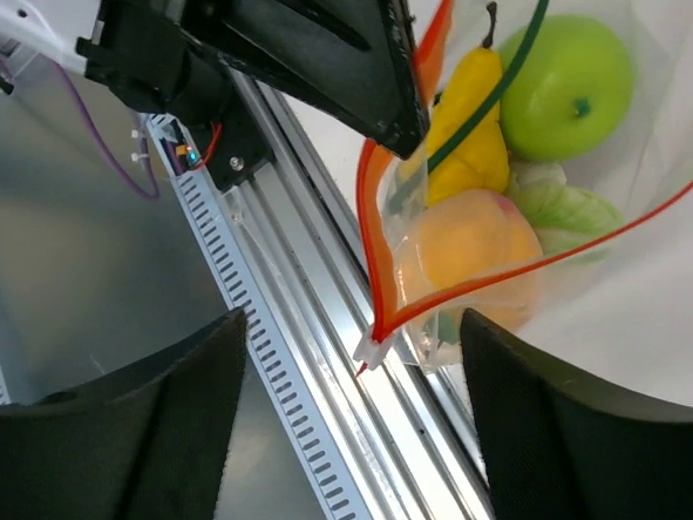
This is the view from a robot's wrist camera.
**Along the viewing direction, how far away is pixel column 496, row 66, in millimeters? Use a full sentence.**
Along the camera's viewing axis, pixel column 496, row 66 is 276 millimeters out.

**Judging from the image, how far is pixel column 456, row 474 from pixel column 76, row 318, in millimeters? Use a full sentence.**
In the real scene, pixel column 456, row 474 and pixel column 76, row 318 are separated by 451 millimeters, point to point.

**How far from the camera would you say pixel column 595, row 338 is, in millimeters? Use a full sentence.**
From where the picture was taken, pixel column 595, row 338 is about 334 millimeters away.

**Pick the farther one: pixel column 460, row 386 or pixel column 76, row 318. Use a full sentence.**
As for pixel column 460, row 386 and pixel column 76, row 318, the farther away is pixel column 76, row 318.

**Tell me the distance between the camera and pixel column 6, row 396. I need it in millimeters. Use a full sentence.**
From the look of it, pixel column 6, row 396 is 566 millimeters from the camera.

